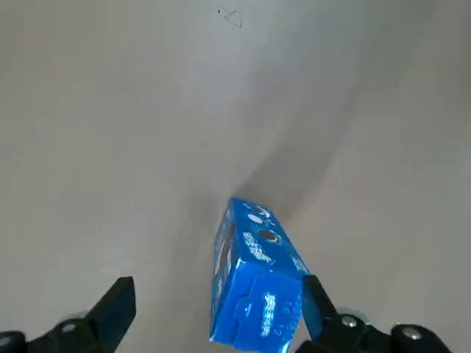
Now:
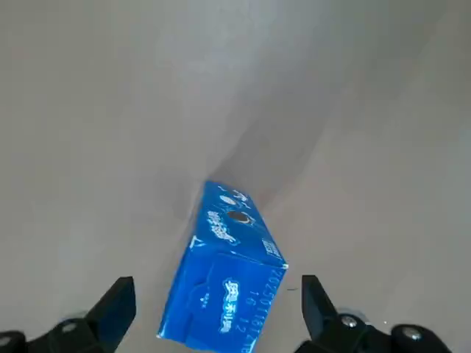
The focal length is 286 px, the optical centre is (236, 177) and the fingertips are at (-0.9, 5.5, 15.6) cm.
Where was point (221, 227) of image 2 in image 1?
[257, 248]
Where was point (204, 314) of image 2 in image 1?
[248, 321]
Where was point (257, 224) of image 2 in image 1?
[284, 242]
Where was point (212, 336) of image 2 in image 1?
[254, 339]
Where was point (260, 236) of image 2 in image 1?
[289, 254]
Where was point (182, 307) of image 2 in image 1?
[230, 316]
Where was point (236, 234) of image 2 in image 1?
[270, 254]
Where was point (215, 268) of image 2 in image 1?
[256, 284]
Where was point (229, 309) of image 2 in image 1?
[268, 316]
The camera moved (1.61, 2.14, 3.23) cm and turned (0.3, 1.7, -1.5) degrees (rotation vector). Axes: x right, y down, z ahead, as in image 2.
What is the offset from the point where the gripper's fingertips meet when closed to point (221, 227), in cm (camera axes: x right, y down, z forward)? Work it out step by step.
Match in image 1: (257, 248)
Lens distortion: small
Without the rotation = (257, 248) rotated by (-0.3, -1.7, 1.5) degrees = (247, 250)
Shift in x = 247 - 221 = 26 px
Pixels from centre = 247 - 236 = 11 px
Depth = (focal length × move right - pixels from centre × move ahead) / shift = (286 × 1.61 - 11 × 3.23) / 26 = (460.46 - 35.53) / 26 = 424.93 / 26 = 16.3 cm
Right of the camera = (x - centre x) × depth / focal length = (221 - 236) × 16.3 / 286 = -0.9 cm
Down from the camera = (y - centre y) × depth / focal length = (227 - 177) × 16.3 / 286 = 2.8 cm
From the fingertips = (right, down, depth) - fingertips = (-0.9, 2.8, 16.3) - (-0.9, 5.5, 15.6) = (0.0, -2.7, 0.7) cm
Would closing now pinch that exact spot? no
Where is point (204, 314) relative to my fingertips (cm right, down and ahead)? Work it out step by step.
Match in image 1: (248, 321)
Lens distortion: small
Without the rotation = (248, 321) rotated by (-0.3, -1.7, 1.5) degrees = (236, 323)
Shift in x = 236 - 204 = 32 px
Pixels from centre = 236 - 236 = 0 px
Depth = (focal length × move right - pixels from centre × move ahead) / shift = (286 × 1.61 - 0 × 3.23) / 32 = (460.46 - 0) / 32 = 460.46 / 32 = 14.4 cm
Right of the camera = (x - centre x) × depth / focal length = (204 - 236) × 14.4 / 286 = -1.6 cm
Down from the camera = (y - centre y) × depth / focal length = (314 - 177) × 14.4 / 286 = 6.9 cm
From the fingertips = (right, down, depth) - fingertips = (-1.6, 6.9, 14.4) - (-0.9, 5.5, 15.6) = (-0.7, 1.4, -1.2) cm
Would closing now pinch that exact spot? maybe
